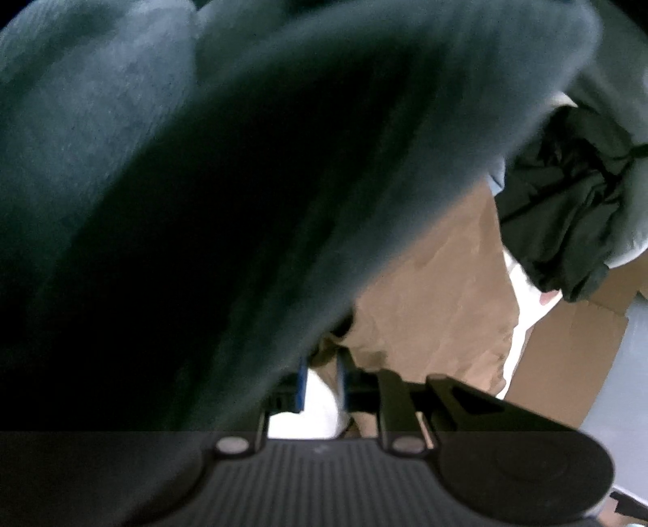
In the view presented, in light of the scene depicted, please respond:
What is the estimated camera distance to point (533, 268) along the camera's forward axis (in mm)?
335

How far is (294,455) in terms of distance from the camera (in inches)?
2.16

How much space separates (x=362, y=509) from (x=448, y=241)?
25.7 cm

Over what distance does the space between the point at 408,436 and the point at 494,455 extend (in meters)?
0.021

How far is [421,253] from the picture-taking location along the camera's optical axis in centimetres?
24.6

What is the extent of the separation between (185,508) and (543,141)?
17.40 inches

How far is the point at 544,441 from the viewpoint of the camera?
4.6 centimetres

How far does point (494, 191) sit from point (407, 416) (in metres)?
0.291

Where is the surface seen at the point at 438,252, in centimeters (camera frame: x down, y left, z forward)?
(-2.7, -10.7, 25.6)

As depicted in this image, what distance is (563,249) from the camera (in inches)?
11.62

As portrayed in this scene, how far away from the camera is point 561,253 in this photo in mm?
299

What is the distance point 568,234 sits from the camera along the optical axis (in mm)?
289

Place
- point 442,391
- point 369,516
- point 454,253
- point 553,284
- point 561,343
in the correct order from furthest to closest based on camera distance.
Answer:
1. point 561,343
2. point 553,284
3. point 454,253
4. point 442,391
5. point 369,516

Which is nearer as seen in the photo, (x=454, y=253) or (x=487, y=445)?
(x=487, y=445)

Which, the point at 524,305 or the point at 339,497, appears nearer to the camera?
the point at 339,497

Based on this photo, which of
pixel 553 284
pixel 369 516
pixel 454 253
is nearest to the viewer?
pixel 369 516

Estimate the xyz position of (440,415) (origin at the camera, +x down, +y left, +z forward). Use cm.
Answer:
(3.7, -3.4, 7.3)

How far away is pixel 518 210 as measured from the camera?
298 mm

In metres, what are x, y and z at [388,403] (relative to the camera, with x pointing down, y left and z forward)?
(0.034, -0.019, 0.078)

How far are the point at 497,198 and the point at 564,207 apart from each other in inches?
4.19

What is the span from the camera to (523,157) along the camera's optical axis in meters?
0.280

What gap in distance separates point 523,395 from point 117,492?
31.86 inches

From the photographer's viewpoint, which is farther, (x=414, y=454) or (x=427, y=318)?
(x=427, y=318)
